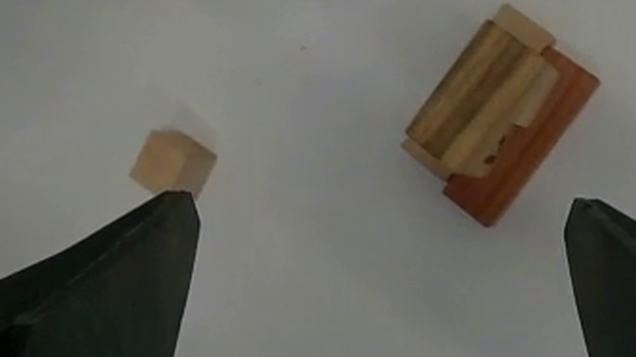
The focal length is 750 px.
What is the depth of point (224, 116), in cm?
43.7
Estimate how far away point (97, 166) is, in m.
0.47
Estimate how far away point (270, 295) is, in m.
0.42
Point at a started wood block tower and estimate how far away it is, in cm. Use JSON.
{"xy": [509, 97], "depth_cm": 30.5}
